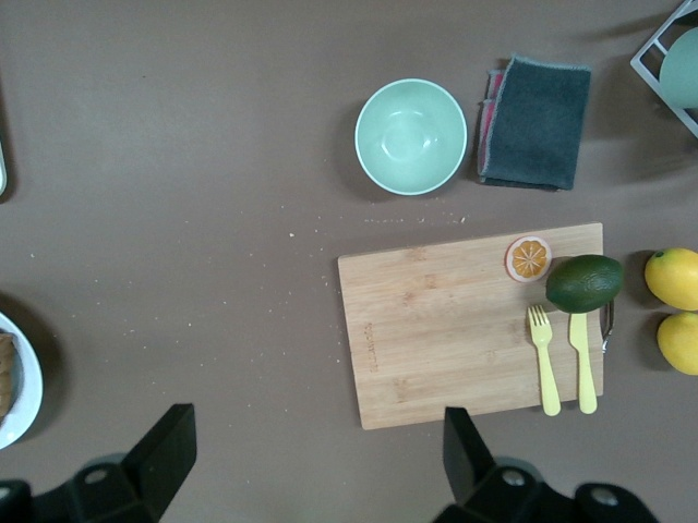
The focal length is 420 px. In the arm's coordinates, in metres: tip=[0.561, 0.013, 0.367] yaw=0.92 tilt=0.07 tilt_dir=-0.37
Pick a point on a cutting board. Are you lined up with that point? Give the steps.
Cutting board: at (437, 326)
Spot straight below the gripper: (334, 257)
Offset right in the picture ≈ 0.129 m
Offset up in the picture ≈ -0.087 m
Picture right, in the arm's axes = (cos(yaw), sin(yaw)) = (cos(0.92), sin(0.92)) = (0.606, 0.796)
Picture up, in the arm's axes = (-sin(yaw), cos(yaw)) = (-0.796, 0.606)
Move = offset right × picture right + offset up × picture up = 0.129 × (0.606, 0.796) + (-0.087) × (-0.796, 0.606) = (0.147, 0.050) m
Target = tip + move = (0.561, 0.013) + (0.147, 0.050) = (0.708, 0.063) m
Distance to move = √(0.147² + 0.050²) = 0.155 m
Lined up (within 0.02 m)? 0.155 ≥ 0.02, so no
